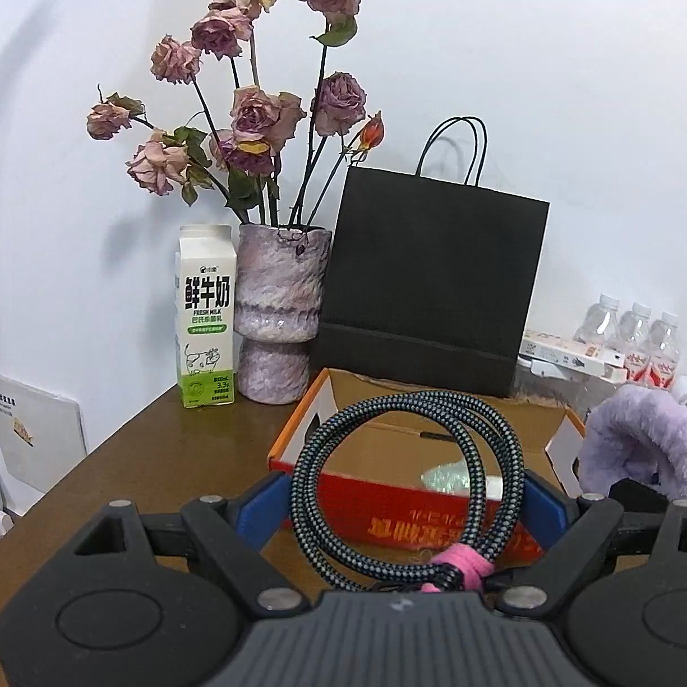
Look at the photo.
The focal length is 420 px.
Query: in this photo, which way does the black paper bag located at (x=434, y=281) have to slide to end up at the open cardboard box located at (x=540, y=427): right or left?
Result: right
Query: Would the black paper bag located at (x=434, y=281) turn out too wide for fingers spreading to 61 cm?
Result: nope
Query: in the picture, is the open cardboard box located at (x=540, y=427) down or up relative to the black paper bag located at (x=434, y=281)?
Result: down
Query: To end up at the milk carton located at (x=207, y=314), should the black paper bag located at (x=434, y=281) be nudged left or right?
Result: left
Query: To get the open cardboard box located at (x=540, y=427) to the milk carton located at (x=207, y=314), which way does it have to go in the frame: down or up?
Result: up
